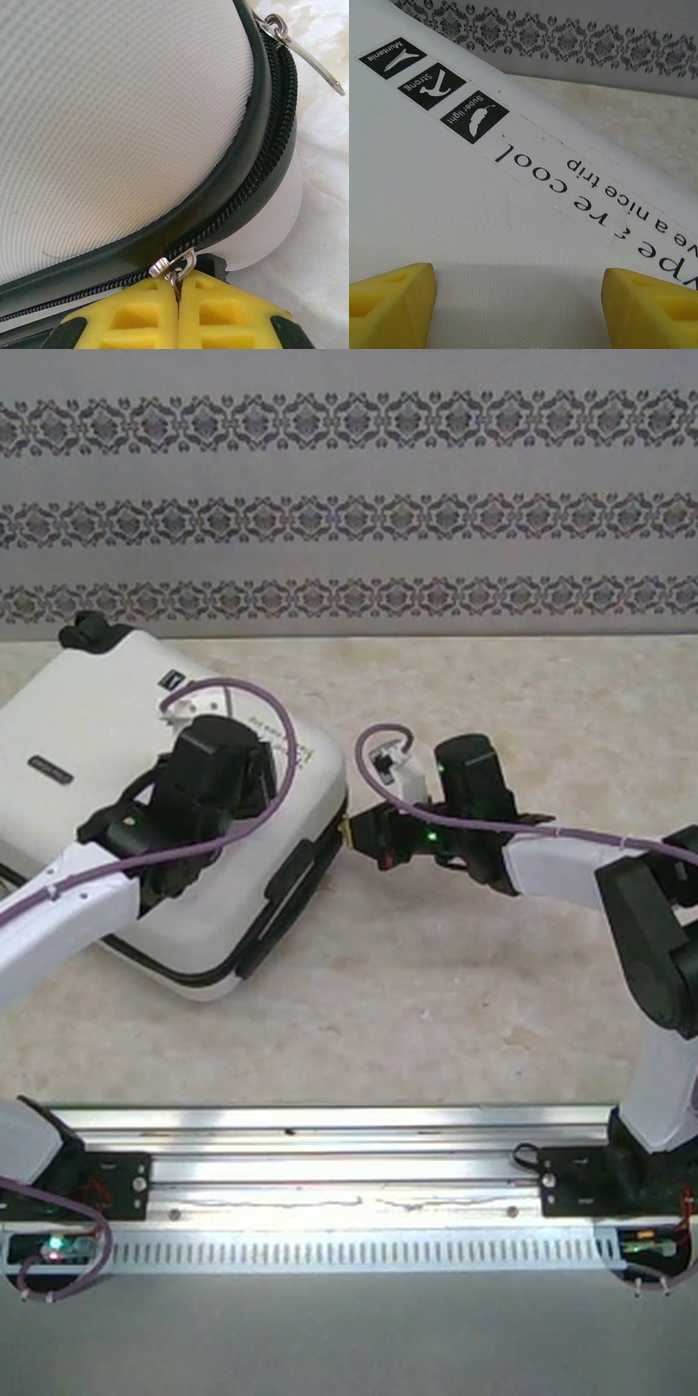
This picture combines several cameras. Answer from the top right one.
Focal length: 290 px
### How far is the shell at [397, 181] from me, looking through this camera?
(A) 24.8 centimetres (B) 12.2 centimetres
(B)

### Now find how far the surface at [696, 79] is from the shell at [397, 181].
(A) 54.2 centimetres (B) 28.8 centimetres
(A)

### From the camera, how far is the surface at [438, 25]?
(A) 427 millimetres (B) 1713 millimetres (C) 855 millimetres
(A)

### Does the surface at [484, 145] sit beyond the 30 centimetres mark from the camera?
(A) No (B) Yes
(A)

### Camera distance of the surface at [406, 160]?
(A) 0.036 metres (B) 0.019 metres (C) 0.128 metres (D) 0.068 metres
(C)

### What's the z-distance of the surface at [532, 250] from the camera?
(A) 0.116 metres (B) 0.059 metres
(A)

